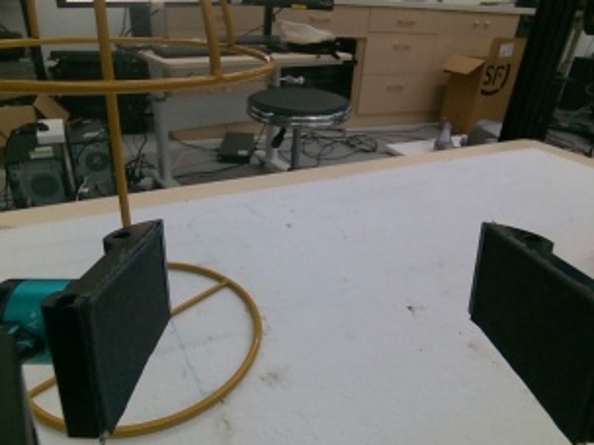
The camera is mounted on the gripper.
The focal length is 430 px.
the spot at pixel <456, 408> camera depth - 25.1cm
lens-to-stand at <114, 139> distance - 22.1cm
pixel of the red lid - no red lid in this image
